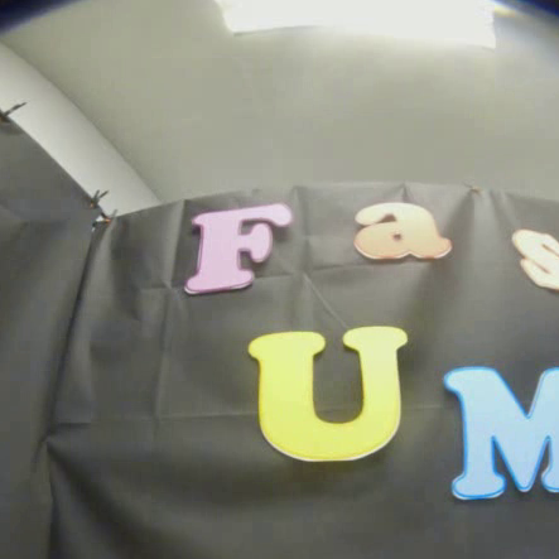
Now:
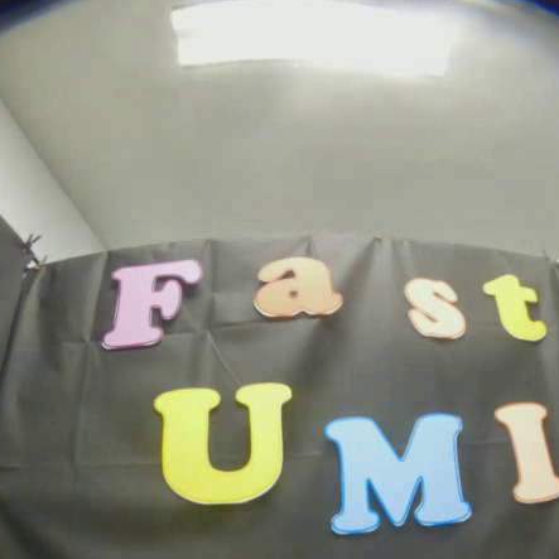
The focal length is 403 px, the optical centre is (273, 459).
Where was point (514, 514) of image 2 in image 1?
out of view
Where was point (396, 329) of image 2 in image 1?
[510, 278]
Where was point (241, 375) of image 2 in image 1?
[347, 318]
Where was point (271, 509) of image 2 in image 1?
[384, 469]
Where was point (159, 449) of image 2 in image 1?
[256, 398]
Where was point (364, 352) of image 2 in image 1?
[479, 299]
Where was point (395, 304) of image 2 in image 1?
[505, 253]
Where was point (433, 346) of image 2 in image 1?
[549, 297]
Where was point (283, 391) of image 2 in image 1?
[397, 335]
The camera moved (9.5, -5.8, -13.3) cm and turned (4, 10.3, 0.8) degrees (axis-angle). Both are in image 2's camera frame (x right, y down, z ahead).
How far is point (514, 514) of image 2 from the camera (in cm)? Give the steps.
Same point in image 1: out of view, so can't triangulate
Depth: about 94.3 cm
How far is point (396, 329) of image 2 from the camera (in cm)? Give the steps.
Same point in image 1: (510, 278)
Lens distortion: too large to triangulate
Depth: about 111.7 cm
